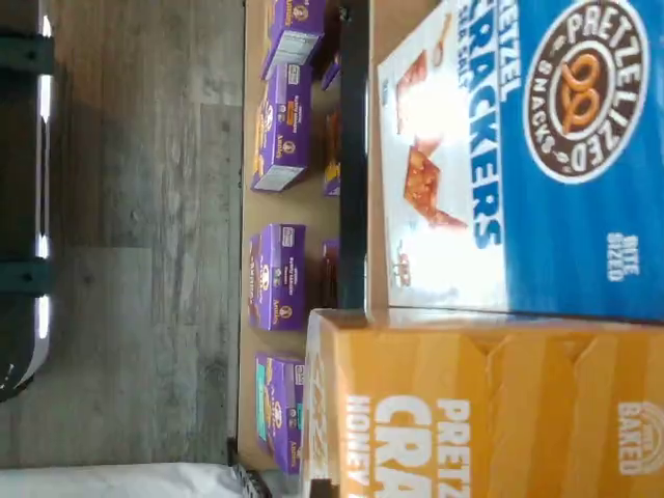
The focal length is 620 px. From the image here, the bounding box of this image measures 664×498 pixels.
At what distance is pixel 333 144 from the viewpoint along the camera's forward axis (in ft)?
3.229

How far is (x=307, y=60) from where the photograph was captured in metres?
0.925

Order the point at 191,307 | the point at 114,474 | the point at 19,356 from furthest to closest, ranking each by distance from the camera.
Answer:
the point at 191,307, the point at 114,474, the point at 19,356

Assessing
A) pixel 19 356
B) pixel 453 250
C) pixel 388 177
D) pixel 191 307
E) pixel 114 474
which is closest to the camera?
pixel 453 250

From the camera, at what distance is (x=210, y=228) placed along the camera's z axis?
3.460 feet

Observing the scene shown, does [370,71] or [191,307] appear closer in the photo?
[370,71]

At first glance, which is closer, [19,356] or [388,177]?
[388,177]

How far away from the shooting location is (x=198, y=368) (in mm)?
1033

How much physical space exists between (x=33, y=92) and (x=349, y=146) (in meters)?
0.448

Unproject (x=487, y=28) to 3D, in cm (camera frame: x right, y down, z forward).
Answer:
(5.8, -9.1, 24.8)

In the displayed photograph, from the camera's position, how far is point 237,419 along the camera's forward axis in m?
0.997

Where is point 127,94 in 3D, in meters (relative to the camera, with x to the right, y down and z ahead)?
(-0.352, -0.272, 1.037)

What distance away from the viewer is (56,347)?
3.209 ft

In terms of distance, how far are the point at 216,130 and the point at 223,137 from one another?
0.055 feet

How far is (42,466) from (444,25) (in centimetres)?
93.9

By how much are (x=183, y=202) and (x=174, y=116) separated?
146mm

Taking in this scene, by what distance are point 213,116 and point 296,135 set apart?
0.997 ft

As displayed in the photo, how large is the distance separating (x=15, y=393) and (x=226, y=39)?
0.671 meters

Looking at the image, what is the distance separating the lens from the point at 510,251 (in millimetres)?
234

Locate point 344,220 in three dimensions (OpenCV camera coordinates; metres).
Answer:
(0.003, -0.026, 0.415)

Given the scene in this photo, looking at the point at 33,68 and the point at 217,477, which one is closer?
the point at 33,68

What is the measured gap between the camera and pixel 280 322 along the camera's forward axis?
2.624 feet

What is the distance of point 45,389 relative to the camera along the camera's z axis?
96.9 centimetres
